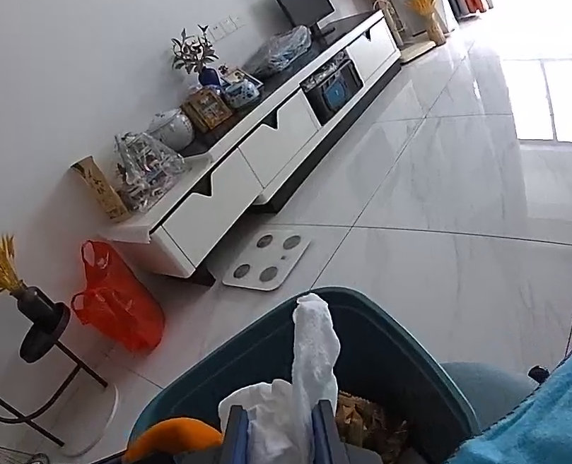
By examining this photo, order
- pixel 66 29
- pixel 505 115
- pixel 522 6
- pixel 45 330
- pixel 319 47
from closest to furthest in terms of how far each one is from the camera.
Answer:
pixel 45 330 → pixel 66 29 → pixel 505 115 → pixel 319 47 → pixel 522 6

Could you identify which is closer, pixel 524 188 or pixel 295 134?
pixel 524 188

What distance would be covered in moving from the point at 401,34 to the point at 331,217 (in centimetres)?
185.0

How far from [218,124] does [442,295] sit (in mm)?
1143

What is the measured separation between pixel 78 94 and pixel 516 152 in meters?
1.69

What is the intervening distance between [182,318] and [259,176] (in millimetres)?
638

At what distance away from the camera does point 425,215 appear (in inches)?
55.40

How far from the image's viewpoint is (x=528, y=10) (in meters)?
2.63

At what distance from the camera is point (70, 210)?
1526 mm

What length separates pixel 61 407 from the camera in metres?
1.44

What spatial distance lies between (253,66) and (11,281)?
5.014 ft

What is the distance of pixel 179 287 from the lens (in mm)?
1733

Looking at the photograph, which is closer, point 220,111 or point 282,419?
point 282,419

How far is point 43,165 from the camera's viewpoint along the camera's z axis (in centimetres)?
145.0

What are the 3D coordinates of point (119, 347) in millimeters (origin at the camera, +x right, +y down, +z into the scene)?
(-667, 444, 1596)

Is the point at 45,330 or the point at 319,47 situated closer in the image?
the point at 45,330

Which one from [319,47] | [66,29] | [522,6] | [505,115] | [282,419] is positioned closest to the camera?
[282,419]

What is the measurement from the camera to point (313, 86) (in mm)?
1971

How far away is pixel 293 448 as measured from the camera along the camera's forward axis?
109mm

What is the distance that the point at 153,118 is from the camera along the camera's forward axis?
1.78 metres

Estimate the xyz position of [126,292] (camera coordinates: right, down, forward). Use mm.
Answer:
(-566, 201, 1465)

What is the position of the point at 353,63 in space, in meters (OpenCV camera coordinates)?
(0.358, -0.915, 2.190)

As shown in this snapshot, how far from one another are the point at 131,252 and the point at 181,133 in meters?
0.54
